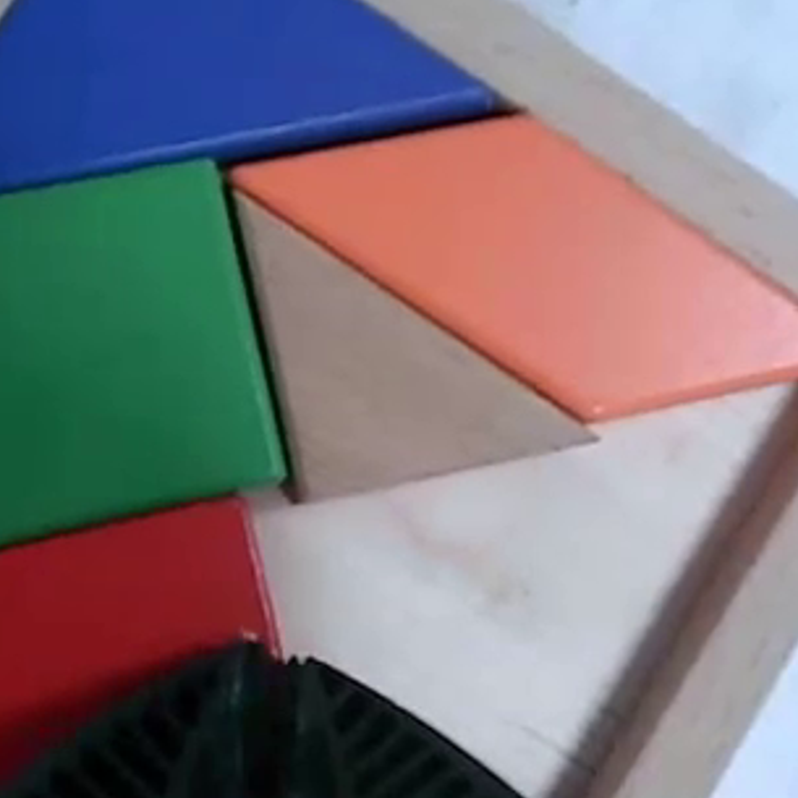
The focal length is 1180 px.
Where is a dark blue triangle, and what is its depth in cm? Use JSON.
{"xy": [158, 53], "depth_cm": 13.6}
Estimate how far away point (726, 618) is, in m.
0.14
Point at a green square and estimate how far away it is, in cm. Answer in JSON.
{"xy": [77, 341], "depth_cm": 13.4}
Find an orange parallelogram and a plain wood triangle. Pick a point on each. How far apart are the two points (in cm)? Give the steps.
Orange parallelogram: at (545, 260), depth: about 14.2 cm
Plain wood triangle: at (364, 393), depth: about 13.8 cm
Difference in the image plane: about 2.7 cm
Depth difference = 14.2 - 13.8 = 0.4 cm
Distance = sqrt(difference in the image plane^2 + depth difference^2) = sqrt(2.7^2 + 0.4^2) = 2.7 cm
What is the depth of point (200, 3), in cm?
13.8
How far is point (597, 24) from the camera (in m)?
0.15
